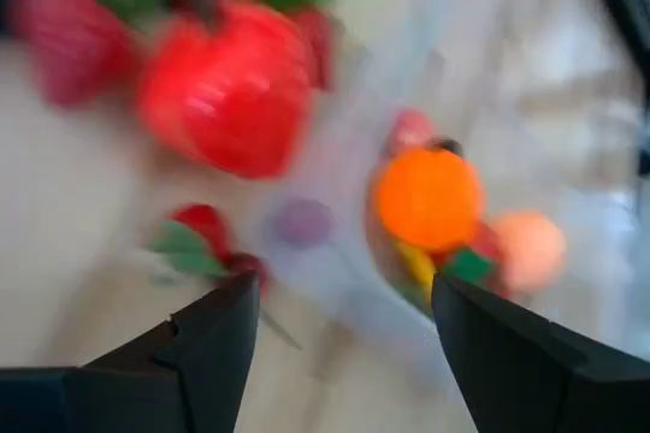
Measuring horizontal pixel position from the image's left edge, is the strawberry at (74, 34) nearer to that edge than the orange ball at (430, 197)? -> yes
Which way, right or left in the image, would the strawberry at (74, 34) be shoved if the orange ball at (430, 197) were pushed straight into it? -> left
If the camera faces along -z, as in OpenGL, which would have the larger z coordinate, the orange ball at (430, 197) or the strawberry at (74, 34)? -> the strawberry
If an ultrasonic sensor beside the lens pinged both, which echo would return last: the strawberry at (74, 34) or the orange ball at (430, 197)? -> the orange ball
